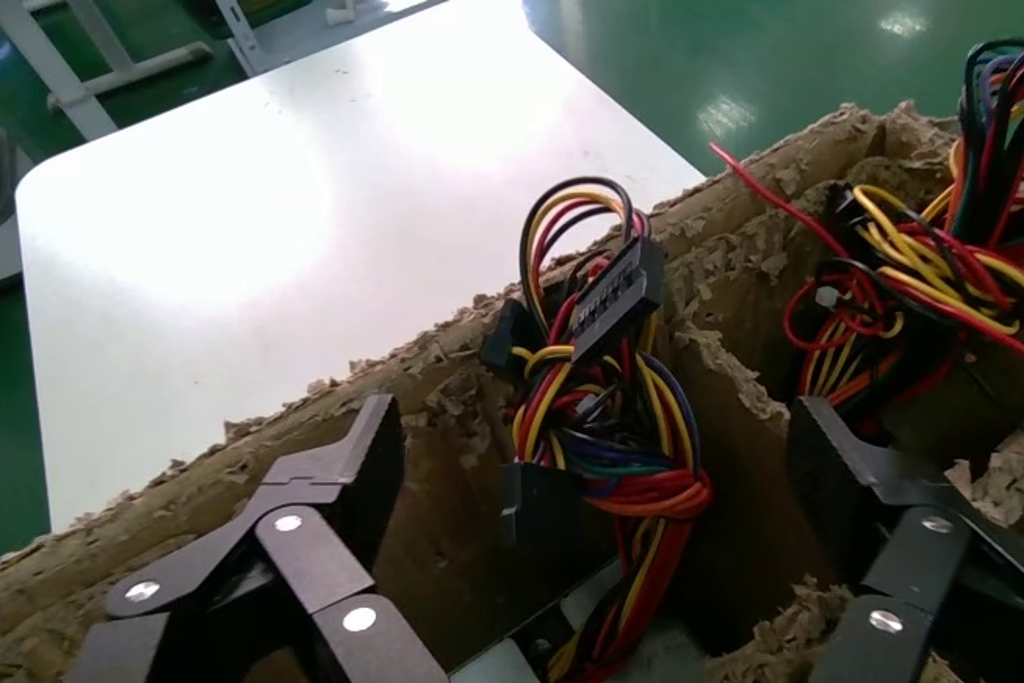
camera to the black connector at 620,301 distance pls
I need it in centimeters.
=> 16.2 centimeters
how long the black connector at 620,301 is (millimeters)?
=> 30 millimeters
